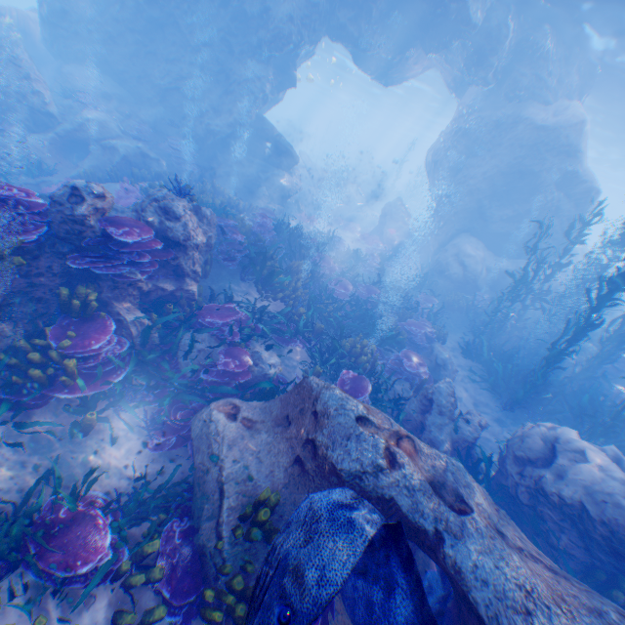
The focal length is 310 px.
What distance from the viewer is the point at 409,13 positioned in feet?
48.3

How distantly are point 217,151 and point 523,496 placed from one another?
19.6 metres

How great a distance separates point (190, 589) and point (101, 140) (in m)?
17.9

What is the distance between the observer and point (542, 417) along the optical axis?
10.0 m

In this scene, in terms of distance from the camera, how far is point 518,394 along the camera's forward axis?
9.68m

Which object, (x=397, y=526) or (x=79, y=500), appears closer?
(x=397, y=526)

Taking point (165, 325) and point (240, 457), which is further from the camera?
point (165, 325)

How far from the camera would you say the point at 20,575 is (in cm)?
366

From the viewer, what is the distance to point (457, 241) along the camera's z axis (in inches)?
696

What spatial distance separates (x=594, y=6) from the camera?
39.2 ft

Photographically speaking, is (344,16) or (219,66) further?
(219,66)

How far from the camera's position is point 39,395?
4930 millimetres

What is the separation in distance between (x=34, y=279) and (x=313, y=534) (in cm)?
600

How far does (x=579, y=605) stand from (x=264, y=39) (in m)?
20.2

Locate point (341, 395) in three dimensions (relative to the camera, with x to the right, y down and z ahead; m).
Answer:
(0.44, 1.27, 4.81)

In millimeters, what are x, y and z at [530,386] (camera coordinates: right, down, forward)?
(6892, 2328, 9867)

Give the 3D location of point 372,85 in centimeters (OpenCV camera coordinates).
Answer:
(723, -2734, 3762)

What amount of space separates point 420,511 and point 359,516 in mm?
1583

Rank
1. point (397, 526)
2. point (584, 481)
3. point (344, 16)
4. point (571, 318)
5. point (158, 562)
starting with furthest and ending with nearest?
point (344, 16)
point (571, 318)
point (584, 481)
point (158, 562)
point (397, 526)

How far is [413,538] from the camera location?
417 centimetres

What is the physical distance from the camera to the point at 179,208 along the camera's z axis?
6.75 meters

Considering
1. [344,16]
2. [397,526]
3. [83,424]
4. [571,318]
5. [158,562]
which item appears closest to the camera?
[397,526]

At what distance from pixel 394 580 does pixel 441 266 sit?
53.8 feet
